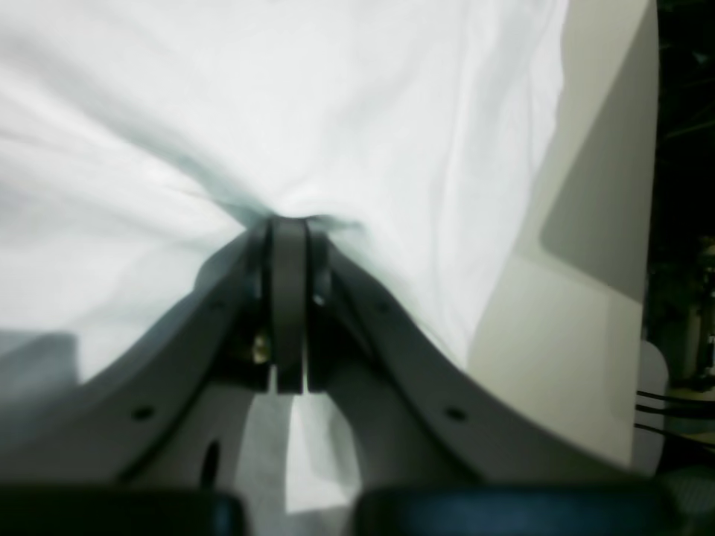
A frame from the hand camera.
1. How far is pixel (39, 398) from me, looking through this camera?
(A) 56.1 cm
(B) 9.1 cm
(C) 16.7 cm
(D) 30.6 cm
B
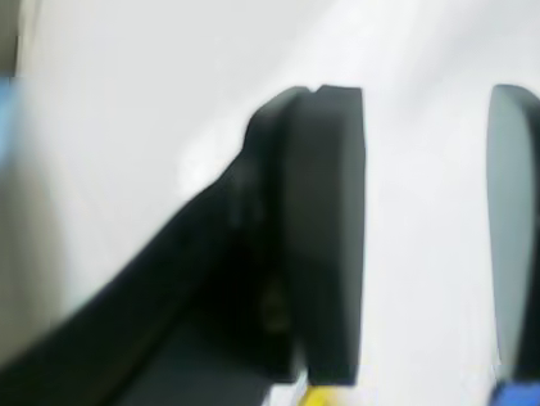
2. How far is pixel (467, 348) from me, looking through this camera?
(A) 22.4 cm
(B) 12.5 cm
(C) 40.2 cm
A
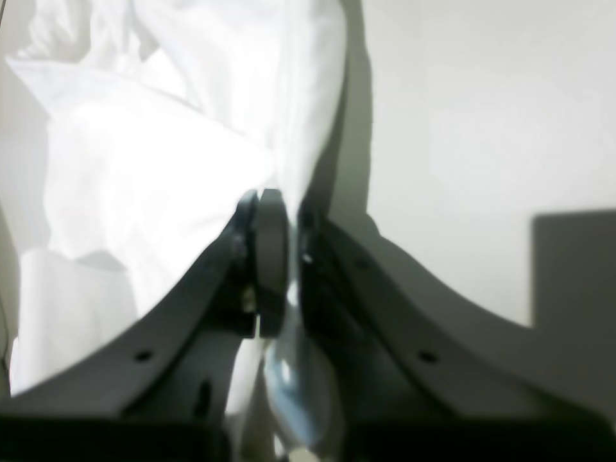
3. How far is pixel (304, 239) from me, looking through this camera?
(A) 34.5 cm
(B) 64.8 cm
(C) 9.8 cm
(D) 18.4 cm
C
